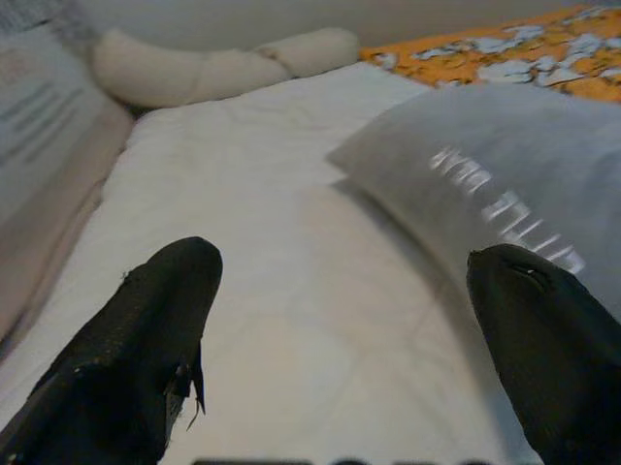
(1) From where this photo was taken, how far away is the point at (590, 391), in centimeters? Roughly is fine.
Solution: 6 centimeters
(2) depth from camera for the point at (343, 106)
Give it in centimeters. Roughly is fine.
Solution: 88 centimeters
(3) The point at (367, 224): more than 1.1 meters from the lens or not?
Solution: no
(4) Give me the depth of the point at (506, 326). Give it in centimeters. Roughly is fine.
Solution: 8 centimeters
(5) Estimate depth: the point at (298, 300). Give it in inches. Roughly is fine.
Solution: 16 inches
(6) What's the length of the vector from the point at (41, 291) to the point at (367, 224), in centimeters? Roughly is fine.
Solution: 40 centimeters
